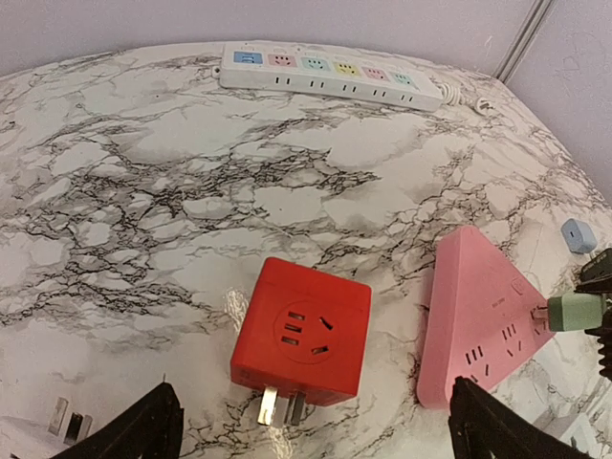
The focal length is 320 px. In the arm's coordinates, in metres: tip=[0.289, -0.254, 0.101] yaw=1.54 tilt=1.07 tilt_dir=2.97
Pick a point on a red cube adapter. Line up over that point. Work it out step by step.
Red cube adapter: at (300, 346)
Spot straight below the gripper: (285, 415)
Gap right in the picture: about 0.002 m
Gap up in the picture: about 0.030 m
Picture right, in the arm's axes = (cos(yaw), sin(yaw)) = (cos(1.54), sin(1.54)) = (0.031, 1.000)
Picture up, in the arm's axes = (-sin(yaw), cos(yaw)) = (-1.000, 0.031)
Move = gap right * picture right + gap up * picture up = 0.002 * (0.031, 1.000) + 0.030 * (-1.000, 0.031) = (-0.030, 0.003) m
Goal = tip + move = (0.289, -0.254) + (-0.030, 0.003) = (0.259, -0.251) m
Distance to move = sqrt((-0.030)^2 + 0.003^2) = 0.030 m
Lined up before the move (within 0.02 m)? 0.030 >= 0.02, so no
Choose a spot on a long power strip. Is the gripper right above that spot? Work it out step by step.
Long power strip: at (251, 66)
Spot straight below the gripper: (285, 415)
Gap right in the picture: about -0.053 m
Gap up in the picture: about 0.341 m
Picture right, in the arm's axes = (cos(yaw), sin(yaw)) = (cos(1.54), sin(1.54)) = (0.031, 1.000)
Picture up, in the arm's axes = (-sin(yaw), cos(yaw)) = (-1.000, 0.031)
Move = gap right * picture right + gap up * picture up = -0.053 * (0.031, 1.000) + 0.341 * (-1.000, 0.031) = (-0.343, -0.042) m
Goal = tip + move = (0.289, -0.254) + (-0.343, -0.042) = (-0.054, -0.296) m
Distance to move = sqrt((-0.343)^2 + (-0.042)^2) = 0.346 m
Lined up (within 0.02 m)? 0.346 >= 0.02, so no
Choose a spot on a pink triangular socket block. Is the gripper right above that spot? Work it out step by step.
Pink triangular socket block: at (483, 334)
Spot straight below the gripper: (285, 415)
Gap right in the picture: about 0.132 m
Gap up in the picture: about 0.045 m
Picture right, in the arm's axes = (cos(yaw), sin(yaw)) = (cos(1.54), sin(1.54)) = (0.031, 1.000)
Picture up, in the arm's axes = (-sin(yaw), cos(yaw)) = (-1.000, 0.031)
Move = gap right * picture right + gap up * picture up = 0.132 * (0.031, 1.000) + 0.045 * (-1.000, 0.031) = (-0.041, 0.133) m
Goal = tip + move = (0.289, -0.254) + (-0.041, 0.133) = (0.248, -0.121) m
Distance to move = sqrt((-0.041)^2 + 0.133^2) = 0.139 m
Lined up (within 0.02 m)? 0.139 >= 0.02, so no
